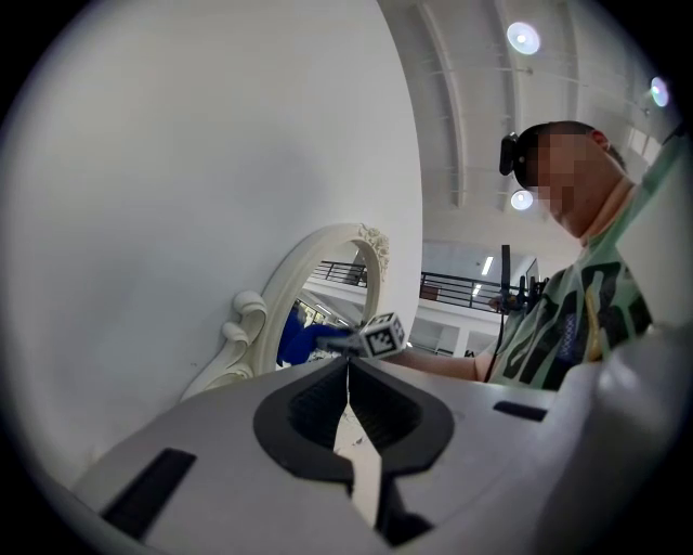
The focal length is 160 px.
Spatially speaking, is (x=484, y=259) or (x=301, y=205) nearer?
(x=301, y=205)

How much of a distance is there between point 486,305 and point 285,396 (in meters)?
4.93

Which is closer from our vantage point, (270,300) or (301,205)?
(270,300)

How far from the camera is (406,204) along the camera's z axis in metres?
1.04

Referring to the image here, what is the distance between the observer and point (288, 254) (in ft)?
1.14

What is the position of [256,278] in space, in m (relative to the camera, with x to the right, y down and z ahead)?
(-0.174, 0.001, 0.295)

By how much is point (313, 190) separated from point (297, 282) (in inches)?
9.23

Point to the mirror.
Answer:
(343, 270)

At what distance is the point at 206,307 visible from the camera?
0.22 metres

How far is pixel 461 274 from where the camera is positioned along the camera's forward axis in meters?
4.96

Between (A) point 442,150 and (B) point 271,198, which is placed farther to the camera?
(A) point 442,150

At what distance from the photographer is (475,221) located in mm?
4140

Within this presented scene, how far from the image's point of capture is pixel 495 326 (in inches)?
107.56

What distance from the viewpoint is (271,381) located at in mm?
71

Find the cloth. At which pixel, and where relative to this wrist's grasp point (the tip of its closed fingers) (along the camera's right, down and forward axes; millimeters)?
[291, 338], offset (-135, 91, 254)

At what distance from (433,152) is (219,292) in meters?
5.67

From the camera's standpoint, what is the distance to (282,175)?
29.8 centimetres

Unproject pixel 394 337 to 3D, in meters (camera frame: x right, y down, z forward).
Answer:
(0.093, 0.114, 0.294)

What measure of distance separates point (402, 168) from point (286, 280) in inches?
40.97
